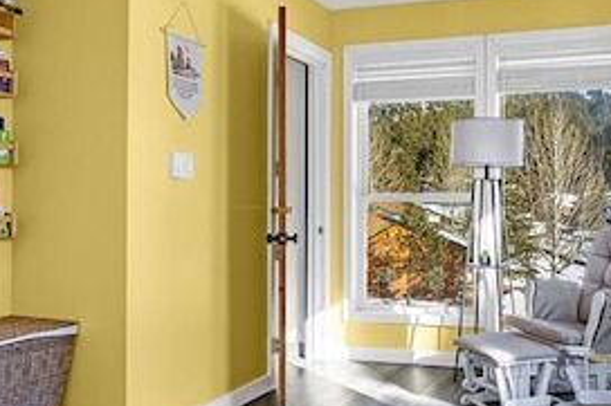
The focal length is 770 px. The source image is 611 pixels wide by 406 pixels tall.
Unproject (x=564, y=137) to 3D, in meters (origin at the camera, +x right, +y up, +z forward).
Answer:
(1.74, 0.43, 5.01)

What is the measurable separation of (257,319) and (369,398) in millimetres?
795

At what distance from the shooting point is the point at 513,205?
5.12 meters

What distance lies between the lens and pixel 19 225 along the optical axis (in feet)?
11.9

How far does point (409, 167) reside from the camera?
17.9ft

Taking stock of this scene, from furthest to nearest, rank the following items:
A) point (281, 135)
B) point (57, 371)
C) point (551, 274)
1. point (551, 274)
2. point (281, 135)
3. point (57, 371)

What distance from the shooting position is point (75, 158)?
3512mm

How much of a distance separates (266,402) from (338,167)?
6.20 ft

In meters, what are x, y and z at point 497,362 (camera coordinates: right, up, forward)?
(1.01, -0.84, 3.96)

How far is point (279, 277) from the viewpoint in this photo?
406 centimetres

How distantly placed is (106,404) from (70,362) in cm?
25

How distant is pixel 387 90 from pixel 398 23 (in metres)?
0.48

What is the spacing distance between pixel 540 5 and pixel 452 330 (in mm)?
2279

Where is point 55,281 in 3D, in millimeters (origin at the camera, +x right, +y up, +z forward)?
(-1103, -353, 3549)

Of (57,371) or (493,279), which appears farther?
(493,279)

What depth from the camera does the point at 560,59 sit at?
4.97 metres

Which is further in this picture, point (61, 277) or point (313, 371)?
point (313, 371)

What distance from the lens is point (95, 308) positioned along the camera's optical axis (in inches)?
136

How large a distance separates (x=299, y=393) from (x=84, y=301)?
5.21 feet

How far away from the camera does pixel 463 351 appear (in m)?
4.32

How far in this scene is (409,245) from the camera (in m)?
5.48

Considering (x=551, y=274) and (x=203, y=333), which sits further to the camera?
(x=551, y=274)

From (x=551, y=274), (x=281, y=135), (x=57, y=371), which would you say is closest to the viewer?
(x=57, y=371)
